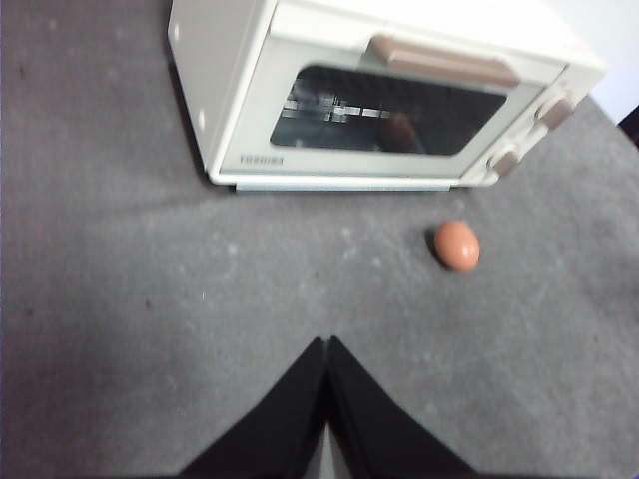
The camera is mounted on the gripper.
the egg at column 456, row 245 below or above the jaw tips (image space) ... above
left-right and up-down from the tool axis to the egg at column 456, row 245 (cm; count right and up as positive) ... (14, -10)
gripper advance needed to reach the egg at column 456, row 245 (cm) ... 34
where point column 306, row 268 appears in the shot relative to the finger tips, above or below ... above
